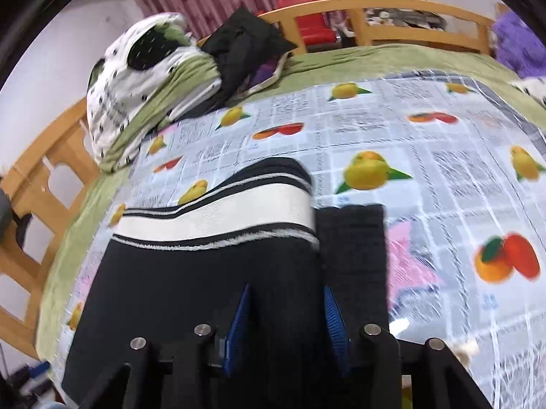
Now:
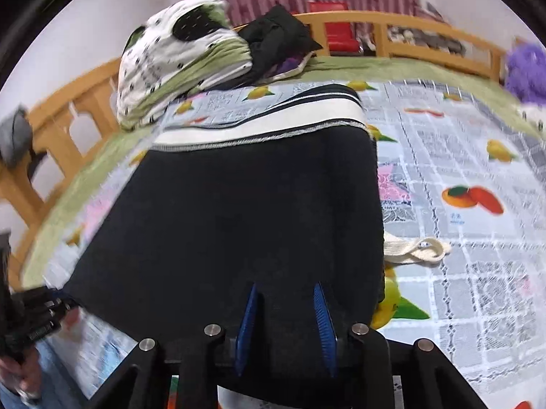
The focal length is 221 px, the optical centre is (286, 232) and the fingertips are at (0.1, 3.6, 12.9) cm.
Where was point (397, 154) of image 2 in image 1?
[414, 200]
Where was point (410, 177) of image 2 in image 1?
[434, 240]
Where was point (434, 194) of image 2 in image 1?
[464, 264]
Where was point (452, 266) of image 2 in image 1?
[478, 368]
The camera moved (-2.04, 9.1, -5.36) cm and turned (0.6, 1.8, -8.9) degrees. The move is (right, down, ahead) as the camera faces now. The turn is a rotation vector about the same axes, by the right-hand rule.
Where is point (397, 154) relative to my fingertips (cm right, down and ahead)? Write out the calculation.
In image 1: (414, 200)
Lens distortion: too large to triangulate
Estimated depth ≈ 24.9 cm
Right of the camera ≈ 14.5 cm
Down from the camera ≈ -10.1 cm
From the fingertips = (right, down, depth) - fingertips = (14.5, -10.1, 24.9) - (0.1, 3.6, 12.9) = (14.4, -13.7, 12.0) cm
Is that point where the fingertips would close? no
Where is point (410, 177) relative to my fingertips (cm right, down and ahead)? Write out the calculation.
In image 1: (434, 240)
Lens distortion: too large to triangulate
Estimated depth ≈ 21.8 cm
Right of the camera ≈ 14.2 cm
Down from the camera ≈ -6.2 cm
From the fingertips = (right, down, depth) - fingertips = (14.2, -6.2, 21.8) - (0.1, 3.6, 12.9) = (14.1, -9.8, 8.9) cm
Is that point where the fingertips would close? no
